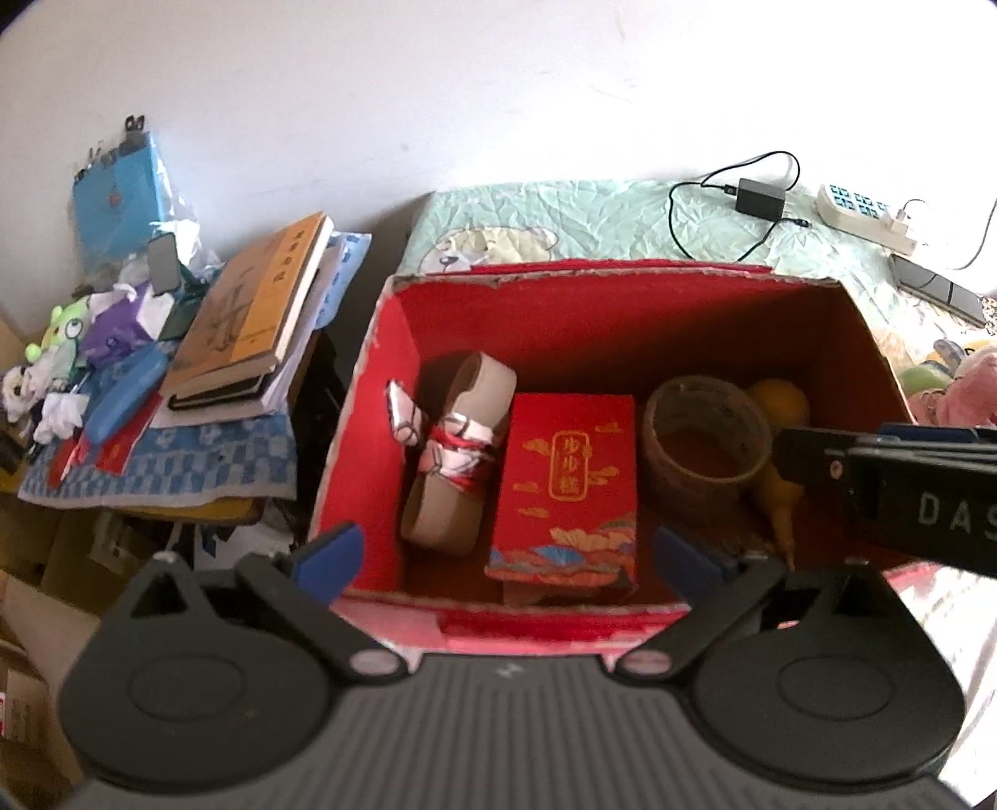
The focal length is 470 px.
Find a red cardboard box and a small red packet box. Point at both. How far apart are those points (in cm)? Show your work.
Red cardboard box: pixel (576, 327), depth ~ 28.3 cm
Small red packet box: pixel (566, 518), depth ~ 25.2 cm
Gap in the image plane ~ 11.2 cm
Depth gap = 28.3 - 25.2 = 3.1 cm
Distance = sqrt(gap in the image plane**2 + depth gap**2) = sqrt(11.2**2 + 3.1**2) = 11.6 cm
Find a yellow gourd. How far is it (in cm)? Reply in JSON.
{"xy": [780, 400], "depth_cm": 27.0}
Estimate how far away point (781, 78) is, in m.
0.413
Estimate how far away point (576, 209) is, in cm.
52.6
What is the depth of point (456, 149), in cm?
54.6
